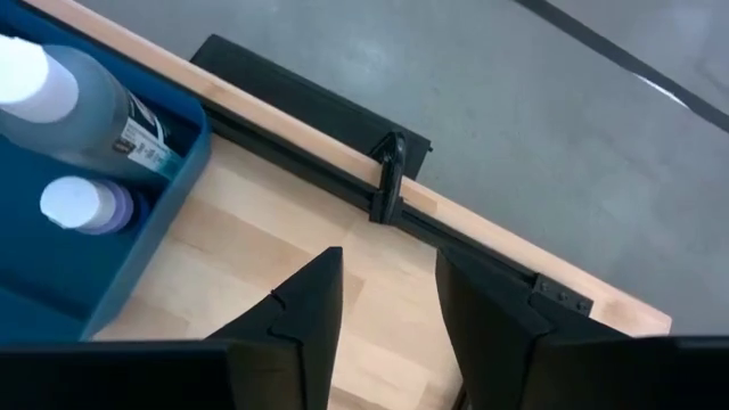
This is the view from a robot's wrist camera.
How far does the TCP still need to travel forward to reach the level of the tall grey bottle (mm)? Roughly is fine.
~61mm.
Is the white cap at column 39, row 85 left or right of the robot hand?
Left.
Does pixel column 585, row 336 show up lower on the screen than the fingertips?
Yes.
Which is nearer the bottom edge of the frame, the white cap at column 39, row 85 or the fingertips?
The fingertips.
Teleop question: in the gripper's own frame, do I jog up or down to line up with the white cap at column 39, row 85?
Up.
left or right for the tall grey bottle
Left.
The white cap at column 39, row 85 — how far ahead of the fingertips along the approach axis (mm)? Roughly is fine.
~47mm.
